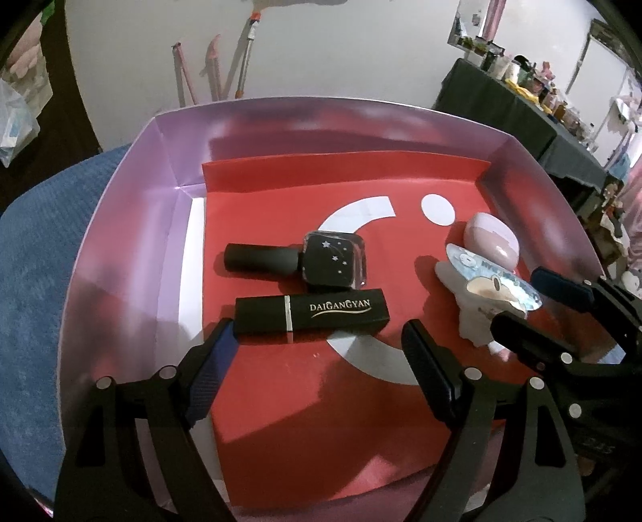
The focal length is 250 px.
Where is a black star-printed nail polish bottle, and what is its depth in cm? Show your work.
Location: (297, 263)
Edge pixels: (225, 267), (365, 258)
Size in the image = √((365 − 225)² + (267 − 258)²) = 140 px
Real size ≈ 7.8 cm
Depth = focal length × real size ÷ size in the image = 250 × 7.8 ÷ 140 = 13.9 cm
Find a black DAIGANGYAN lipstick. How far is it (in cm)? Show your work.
Location: (311, 311)
Edge pixels: (234, 314), (388, 311)
Size in the image = √((388 − 234)² + (314 − 311)²) = 154 px
Real size ≈ 7.5 cm
Depth = focal length × real size ÷ size in the image = 250 × 7.5 ÷ 154 = 12.2 cm
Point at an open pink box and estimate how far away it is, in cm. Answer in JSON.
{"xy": [120, 241], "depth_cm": 9.6}
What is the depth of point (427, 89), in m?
0.986
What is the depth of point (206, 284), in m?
0.136
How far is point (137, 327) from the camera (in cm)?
10.4
